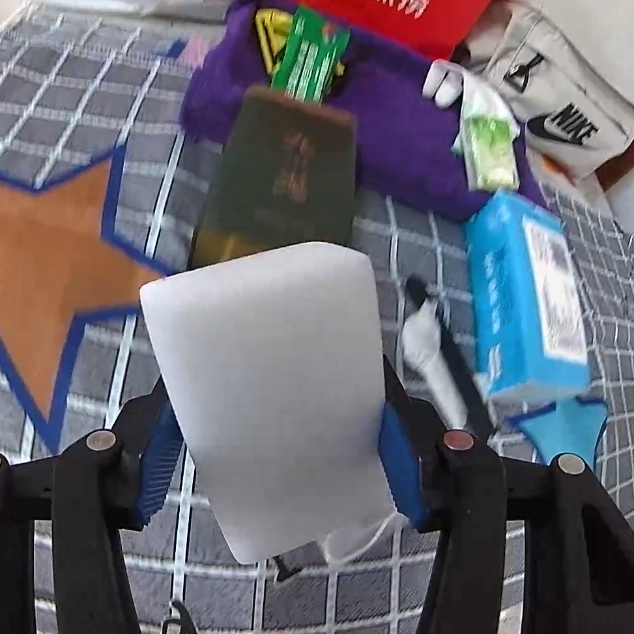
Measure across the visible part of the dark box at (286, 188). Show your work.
Physical size: about 7.8 cm
Edge pixels: (216, 174), (356, 203)
Size in pixels = sqrt((356 - 216)^2 + (203 - 174)^2) = 143 px
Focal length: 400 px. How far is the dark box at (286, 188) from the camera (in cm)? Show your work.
Distance = focal length * physical size / size in pixels = 400 * 7.8 / 143 = 21.8 cm
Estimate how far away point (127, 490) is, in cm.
6.5
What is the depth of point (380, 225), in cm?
29.9
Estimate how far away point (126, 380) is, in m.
0.193
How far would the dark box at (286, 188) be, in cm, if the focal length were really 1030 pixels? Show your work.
Distance = focal length * physical size / size in pixels = 1030 * 7.8 / 143 = 56.2 cm
